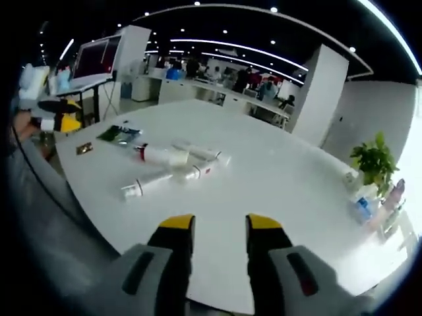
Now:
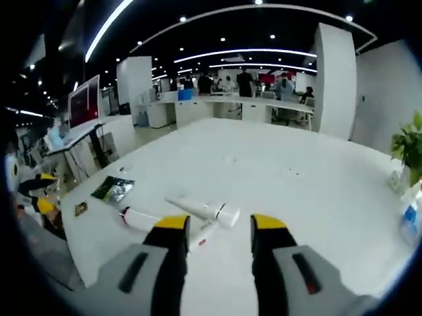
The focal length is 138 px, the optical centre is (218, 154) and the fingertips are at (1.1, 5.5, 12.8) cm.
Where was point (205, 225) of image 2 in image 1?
[204, 162]
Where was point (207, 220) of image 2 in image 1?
[207, 159]
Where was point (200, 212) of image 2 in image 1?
[202, 154]
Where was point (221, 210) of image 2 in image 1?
[218, 155]
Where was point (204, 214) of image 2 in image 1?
[205, 155]
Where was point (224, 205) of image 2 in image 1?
[220, 152]
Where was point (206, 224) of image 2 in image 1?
[206, 161]
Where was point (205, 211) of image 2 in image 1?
[206, 153]
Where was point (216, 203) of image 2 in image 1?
[214, 150]
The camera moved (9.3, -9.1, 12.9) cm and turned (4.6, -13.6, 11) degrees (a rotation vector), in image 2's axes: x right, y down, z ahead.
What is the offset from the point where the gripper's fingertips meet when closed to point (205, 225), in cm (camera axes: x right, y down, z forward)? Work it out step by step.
In image 1: (204, 162)
Lens distortion: too large to triangulate
Depth ≈ 23.3 cm
Right of the camera ≈ -2.4 cm
Down from the camera ≈ 13.2 cm
From the fingertips = (right, down, depth) − fingertips = (-2.4, 13.2, 23.3) − (1.1, 5.5, 12.8) = (-3.5, 7.7, 10.5) cm
Between the fingers? no
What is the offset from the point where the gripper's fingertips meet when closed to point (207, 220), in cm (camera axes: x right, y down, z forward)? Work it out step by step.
In image 1: (207, 159)
Lens distortion: too large to triangulate
Depth ≈ 24.7 cm
Right of the camera ≈ -2.1 cm
Down from the camera ≈ 12.8 cm
From the fingertips = (right, down, depth) − fingertips = (-2.1, 12.8, 24.7) − (1.1, 5.5, 12.8) = (-3.2, 7.3, 11.9) cm
Between the fingers? no
